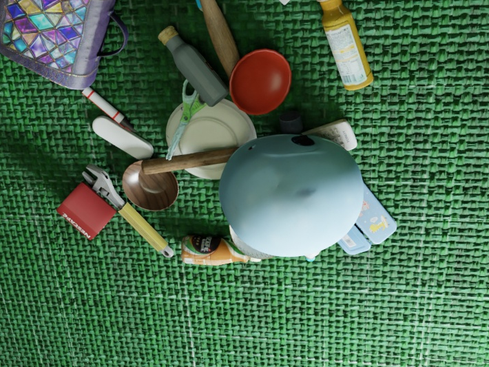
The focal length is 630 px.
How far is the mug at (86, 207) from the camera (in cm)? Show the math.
Opposite edges: (68, 195), (104, 227)
Physical size: about 10.2 cm
Size in the image = sqrt((104 - 68)^2 + (227 - 195)^2) = 48 px
Distance = focal length * physical size / size in the image = 630 * 10.2 / 48 = 133.9 cm
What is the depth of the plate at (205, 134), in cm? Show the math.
Opposite edges: (239, 109), (185, 169)
Physical size: about 15.8 cm
Size in the image = sqrt((239 - 185)^2 + (169 - 109)^2) = 81 px
Distance = focal length * physical size / size in the image = 630 * 15.8 / 81 = 122.9 cm
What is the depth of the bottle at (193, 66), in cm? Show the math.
Opposite edges: (162, 30), (220, 101)
Physical size: about 16.6 cm
Size in the image = sqrt((220 - 162)^2 + (101 - 30)^2) = 92 px
Distance = focal length * physical size / size in the image = 630 * 16.6 / 92 = 113.7 cm
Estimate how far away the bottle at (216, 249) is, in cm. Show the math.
Opposite edges: (181, 256), (260, 260)
Physical size: about 16.7 cm
Size in the image = sqrt((260 - 181)^2 + (260 - 256)^2) = 79 px
Distance = focal length * physical size / size in the image = 630 * 16.7 / 79 = 133.2 cm
